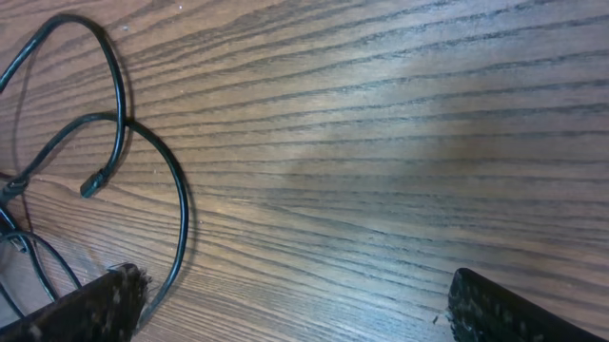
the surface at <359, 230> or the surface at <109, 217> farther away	the surface at <109, 217>
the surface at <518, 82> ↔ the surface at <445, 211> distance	6 cm
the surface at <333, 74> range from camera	15 cm
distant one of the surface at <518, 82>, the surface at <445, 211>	the surface at <445, 211>
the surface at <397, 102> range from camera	14 cm
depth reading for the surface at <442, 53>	13 cm
